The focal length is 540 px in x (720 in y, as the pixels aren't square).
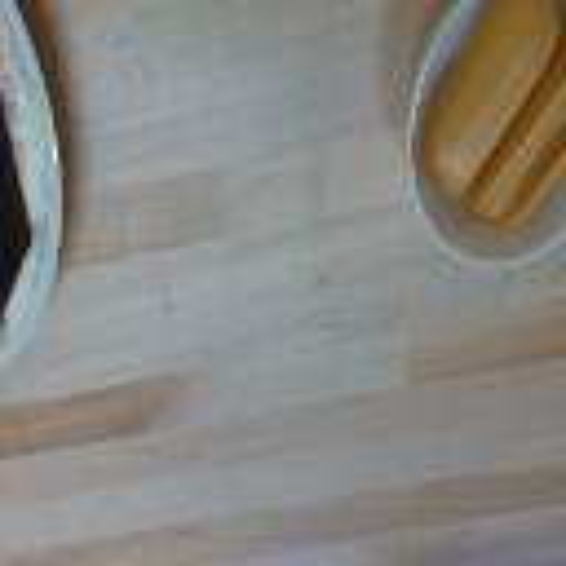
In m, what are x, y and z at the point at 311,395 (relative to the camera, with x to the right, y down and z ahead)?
(0.020, 0.060, 0.384)

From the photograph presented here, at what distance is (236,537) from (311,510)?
6.2 cm

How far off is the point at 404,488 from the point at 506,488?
77 millimetres

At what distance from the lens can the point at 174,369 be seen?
373 mm

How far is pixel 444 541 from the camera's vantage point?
0.44 m

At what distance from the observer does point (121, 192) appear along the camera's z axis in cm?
33.0

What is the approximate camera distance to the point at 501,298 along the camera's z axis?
35.9 cm

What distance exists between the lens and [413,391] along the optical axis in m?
0.38

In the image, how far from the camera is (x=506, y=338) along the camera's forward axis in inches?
14.55

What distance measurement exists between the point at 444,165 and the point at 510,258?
0.05 m

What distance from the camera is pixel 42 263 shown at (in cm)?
32.5

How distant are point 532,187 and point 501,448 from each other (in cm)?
17.0

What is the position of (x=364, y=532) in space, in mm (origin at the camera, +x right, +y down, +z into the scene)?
(64, 148, 432)

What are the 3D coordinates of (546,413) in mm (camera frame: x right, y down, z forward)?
(188, 71, 394)

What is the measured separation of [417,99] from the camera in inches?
11.12

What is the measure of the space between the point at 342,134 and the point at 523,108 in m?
0.10

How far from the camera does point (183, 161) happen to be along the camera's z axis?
327 mm

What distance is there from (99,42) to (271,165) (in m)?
0.11
